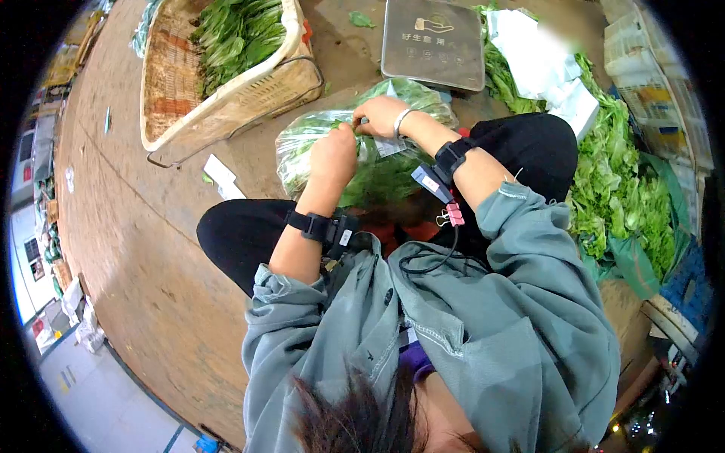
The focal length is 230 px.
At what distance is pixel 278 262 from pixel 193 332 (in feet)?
4.143

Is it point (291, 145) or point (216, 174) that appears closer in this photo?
point (291, 145)

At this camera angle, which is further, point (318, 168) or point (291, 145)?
point (291, 145)

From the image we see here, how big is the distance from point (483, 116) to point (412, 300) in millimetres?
681

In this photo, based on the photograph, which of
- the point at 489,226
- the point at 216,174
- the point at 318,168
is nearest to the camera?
the point at 489,226

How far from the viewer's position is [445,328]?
0.174 m

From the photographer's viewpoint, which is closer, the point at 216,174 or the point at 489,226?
the point at 489,226

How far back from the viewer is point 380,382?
16.5cm

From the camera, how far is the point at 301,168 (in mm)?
435

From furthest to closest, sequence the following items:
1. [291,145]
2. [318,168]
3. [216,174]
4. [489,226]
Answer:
1. [216,174]
2. [291,145]
3. [318,168]
4. [489,226]

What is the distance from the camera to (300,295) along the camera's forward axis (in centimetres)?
28.8

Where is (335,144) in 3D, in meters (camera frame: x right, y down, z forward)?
(-0.045, -0.122, 0.326)

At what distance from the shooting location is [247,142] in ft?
2.218

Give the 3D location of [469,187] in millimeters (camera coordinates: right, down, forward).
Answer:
(131, -51, 272)

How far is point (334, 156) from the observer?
32.4 cm

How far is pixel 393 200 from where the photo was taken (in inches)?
19.09

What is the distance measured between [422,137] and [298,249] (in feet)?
0.756

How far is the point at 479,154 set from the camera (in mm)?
262

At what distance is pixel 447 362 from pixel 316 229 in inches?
9.39

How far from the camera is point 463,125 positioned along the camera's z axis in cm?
60.4

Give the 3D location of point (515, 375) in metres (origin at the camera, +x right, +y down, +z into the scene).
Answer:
(0.109, 0.108, 0.117)

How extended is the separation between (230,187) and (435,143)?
28.46 inches

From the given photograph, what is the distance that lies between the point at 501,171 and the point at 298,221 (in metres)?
0.283
